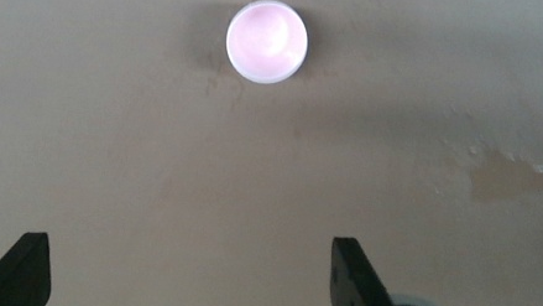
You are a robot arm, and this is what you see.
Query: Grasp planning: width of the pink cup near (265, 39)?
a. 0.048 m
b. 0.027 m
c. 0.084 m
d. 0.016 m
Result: c
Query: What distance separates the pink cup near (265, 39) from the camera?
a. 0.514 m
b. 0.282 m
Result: a
